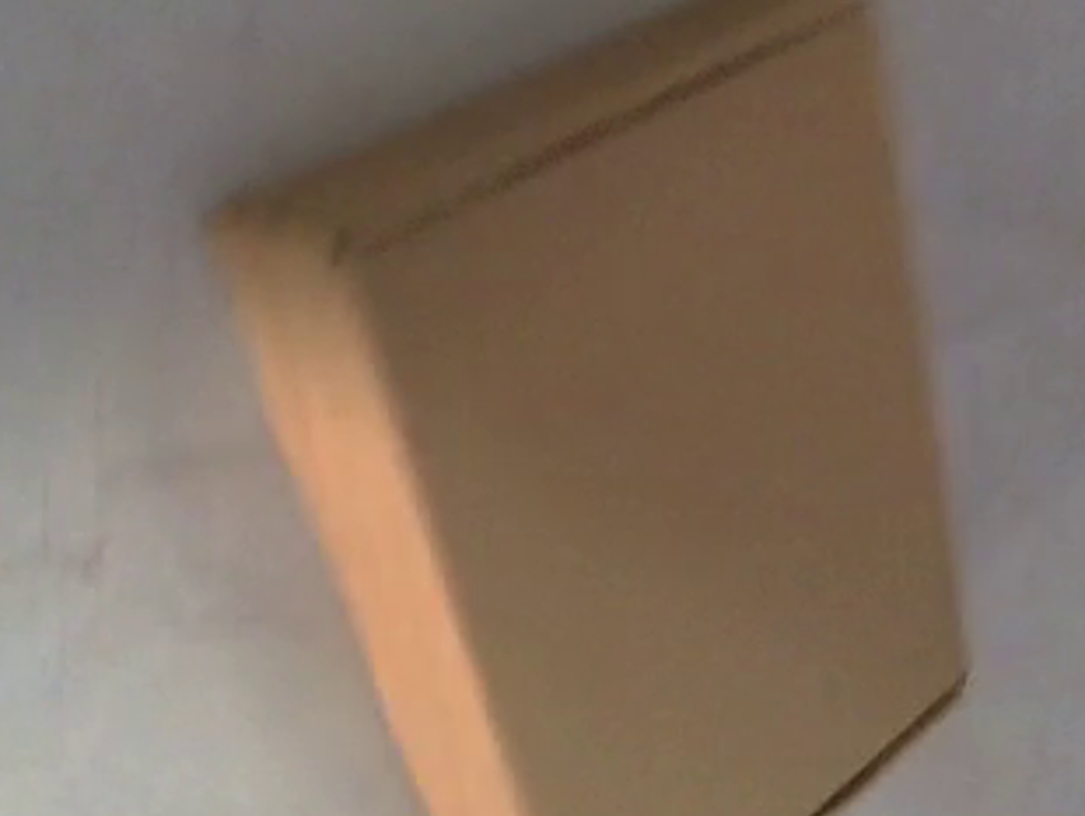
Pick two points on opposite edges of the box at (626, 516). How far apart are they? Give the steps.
Physical span: about 14.5 cm
Edges: (357, 622), (924, 399)
Span in pixels = sqrt((924 - 357)^2 + (622 - 399)^2) = 609 px
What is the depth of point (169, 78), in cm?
25.2
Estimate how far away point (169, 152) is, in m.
0.254
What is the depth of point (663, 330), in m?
0.281
